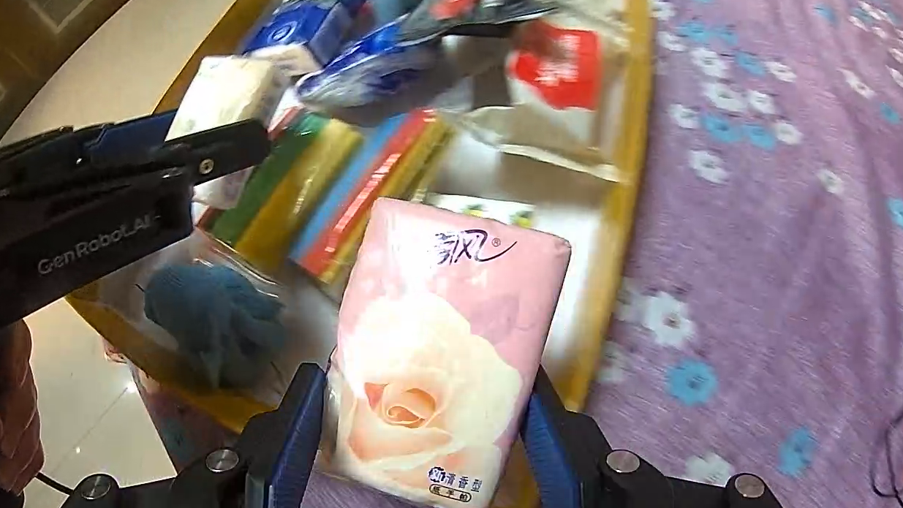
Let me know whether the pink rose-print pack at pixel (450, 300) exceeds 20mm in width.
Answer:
yes
